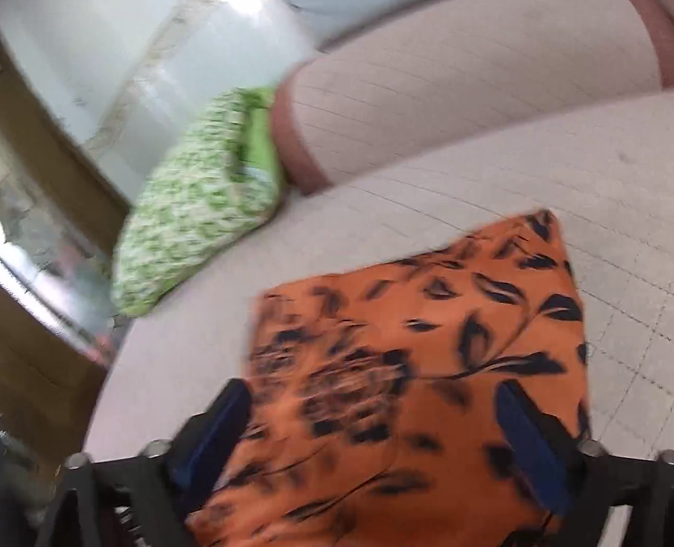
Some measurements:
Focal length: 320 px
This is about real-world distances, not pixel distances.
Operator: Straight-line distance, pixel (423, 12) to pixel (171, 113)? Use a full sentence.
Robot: The distance separating pixel (423, 12) and pixel (171, 113) is roughly 867 mm.
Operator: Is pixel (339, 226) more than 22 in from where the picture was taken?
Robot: No.
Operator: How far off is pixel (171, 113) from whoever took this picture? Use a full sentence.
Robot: From the lens, pixel (171, 113) is about 895 mm away.
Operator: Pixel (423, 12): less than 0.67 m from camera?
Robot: Yes.
